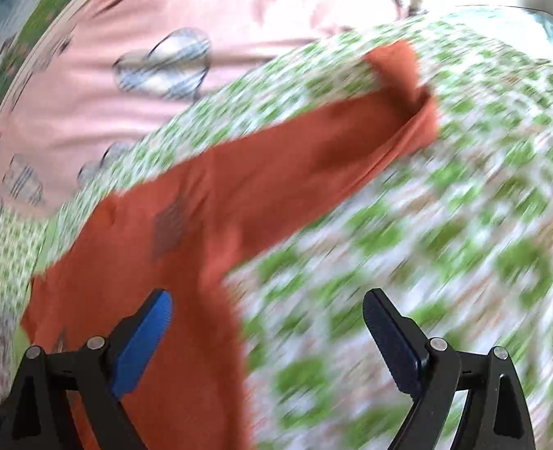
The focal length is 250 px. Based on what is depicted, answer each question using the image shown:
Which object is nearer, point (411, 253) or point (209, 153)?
point (411, 253)

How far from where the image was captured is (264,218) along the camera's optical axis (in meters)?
0.232

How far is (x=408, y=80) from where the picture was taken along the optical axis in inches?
8.52

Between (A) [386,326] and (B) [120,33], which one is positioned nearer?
(A) [386,326]

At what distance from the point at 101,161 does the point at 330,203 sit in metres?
0.583

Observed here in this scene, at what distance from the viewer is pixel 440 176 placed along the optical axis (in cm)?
17.1

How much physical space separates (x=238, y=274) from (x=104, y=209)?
31.7cm

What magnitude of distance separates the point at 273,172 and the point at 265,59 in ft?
1.041

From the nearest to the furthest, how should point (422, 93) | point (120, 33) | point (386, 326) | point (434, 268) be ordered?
point (386, 326), point (434, 268), point (422, 93), point (120, 33)

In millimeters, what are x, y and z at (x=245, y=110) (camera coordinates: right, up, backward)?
(-45, 171, -349)

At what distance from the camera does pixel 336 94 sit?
28.9 centimetres

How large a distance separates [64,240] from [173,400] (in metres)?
0.548

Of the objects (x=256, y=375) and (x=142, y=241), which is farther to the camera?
(x=142, y=241)

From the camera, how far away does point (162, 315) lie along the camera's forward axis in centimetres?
9.8

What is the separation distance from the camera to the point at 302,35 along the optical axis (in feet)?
1.302

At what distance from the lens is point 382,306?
9.1 cm

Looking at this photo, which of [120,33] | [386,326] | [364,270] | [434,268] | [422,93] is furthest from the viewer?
[120,33]

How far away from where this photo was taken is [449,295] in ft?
0.397

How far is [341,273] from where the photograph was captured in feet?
0.557

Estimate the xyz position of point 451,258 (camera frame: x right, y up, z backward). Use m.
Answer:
(0.113, -0.022, -0.133)

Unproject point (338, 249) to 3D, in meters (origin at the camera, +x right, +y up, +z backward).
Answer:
(0.046, -0.018, -0.182)

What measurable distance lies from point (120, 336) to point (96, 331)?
1.017 ft

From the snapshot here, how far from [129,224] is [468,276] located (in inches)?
16.83
